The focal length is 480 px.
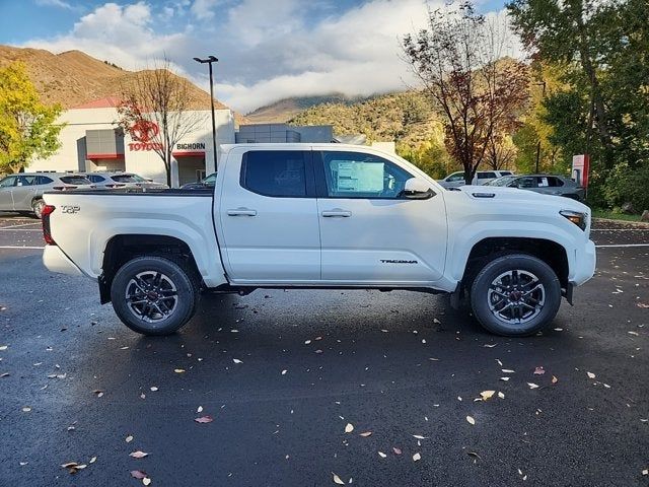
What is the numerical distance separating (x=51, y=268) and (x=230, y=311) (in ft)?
6.59

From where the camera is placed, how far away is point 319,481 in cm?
265

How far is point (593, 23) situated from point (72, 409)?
20041 mm

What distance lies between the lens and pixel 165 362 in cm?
432

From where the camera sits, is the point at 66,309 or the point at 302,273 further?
the point at 66,309

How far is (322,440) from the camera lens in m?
3.04

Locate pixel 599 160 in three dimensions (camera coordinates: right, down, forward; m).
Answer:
(11.03, -3.31, 19.12)

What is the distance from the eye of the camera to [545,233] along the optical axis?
465 centimetres

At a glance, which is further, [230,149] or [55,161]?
[55,161]

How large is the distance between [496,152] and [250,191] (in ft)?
117

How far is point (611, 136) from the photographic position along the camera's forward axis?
62.6 feet

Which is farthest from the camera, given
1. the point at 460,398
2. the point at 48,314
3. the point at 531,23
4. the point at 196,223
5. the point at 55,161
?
the point at 55,161

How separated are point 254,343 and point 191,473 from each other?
207cm

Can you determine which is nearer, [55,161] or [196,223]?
[196,223]

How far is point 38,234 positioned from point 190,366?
11.4 meters

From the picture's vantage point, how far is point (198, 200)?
474 cm

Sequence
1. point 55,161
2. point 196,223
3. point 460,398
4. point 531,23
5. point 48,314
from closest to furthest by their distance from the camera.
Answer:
point 460,398, point 196,223, point 48,314, point 531,23, point 55,161

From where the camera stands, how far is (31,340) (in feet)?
16.2

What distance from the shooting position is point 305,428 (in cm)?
319

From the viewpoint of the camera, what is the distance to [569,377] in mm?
3889

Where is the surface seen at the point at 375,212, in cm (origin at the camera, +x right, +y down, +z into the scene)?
(50, -30, 466)

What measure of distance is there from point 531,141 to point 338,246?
30.8m

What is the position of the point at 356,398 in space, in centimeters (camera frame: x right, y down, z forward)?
(24, 117, 360)
